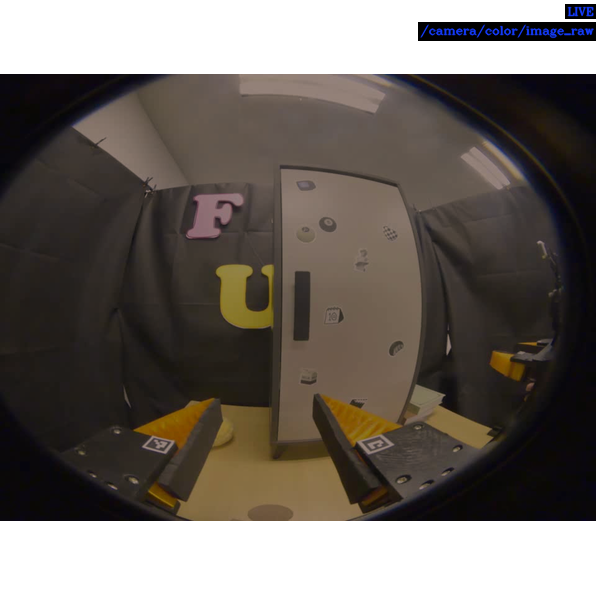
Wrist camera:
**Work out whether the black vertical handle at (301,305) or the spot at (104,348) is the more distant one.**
spot at (104,348)

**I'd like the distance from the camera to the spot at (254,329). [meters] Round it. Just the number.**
0.81

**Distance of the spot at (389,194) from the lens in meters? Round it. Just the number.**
0.46

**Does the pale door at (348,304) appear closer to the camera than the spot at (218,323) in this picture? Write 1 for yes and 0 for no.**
1

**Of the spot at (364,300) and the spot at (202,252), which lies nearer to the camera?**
spot at (364,300)

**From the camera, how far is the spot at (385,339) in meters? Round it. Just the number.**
0.43

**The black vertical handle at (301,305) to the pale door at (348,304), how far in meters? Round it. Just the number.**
0.11

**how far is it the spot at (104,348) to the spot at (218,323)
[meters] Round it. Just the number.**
0.55

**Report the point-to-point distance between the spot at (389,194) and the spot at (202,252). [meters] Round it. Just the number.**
0.83

